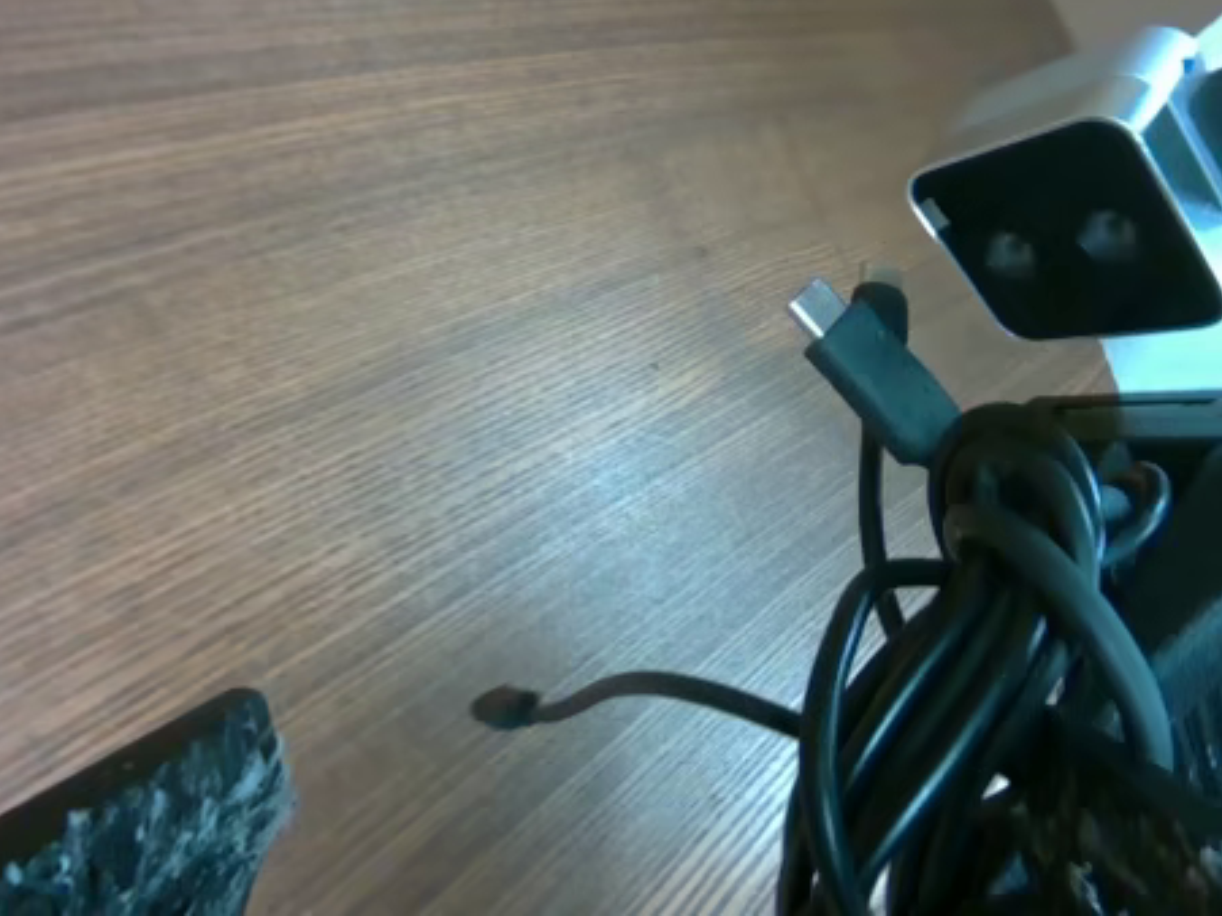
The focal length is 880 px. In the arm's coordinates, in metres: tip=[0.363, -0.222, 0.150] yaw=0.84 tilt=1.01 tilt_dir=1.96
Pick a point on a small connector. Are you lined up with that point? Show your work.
Small connector: pixel (860, 356)
Spot straight below the gripper: (277, 776)
Error right in the image ≈ 0.032 m
Error up in the image ≈ 0.054 m
Image right, in the arm's axes = (cos(yaw), sin(yaw)) = (cos(0.84), sin(0.84)) = (0.667, 0.745)
Image up, in the arm's axes = (-sin(yaw), cos(yaw)) = (-0.745, 0.667)
Move = error right × image right + error up × image up = 0.032 × (0.667, 0.745) + 0.054 × (-0.745, 0.667) = (-0.019, 0.060) m
Target = tip + move = (0.363, -0.222) + (-0.019, 0.060) = (0.344, -0.162) m
Distance to move = √((-0.019)² + 0.060²) = 0.063 m
Lined up (within 0.02 m)? 0.063 ≥ 0.02, so no
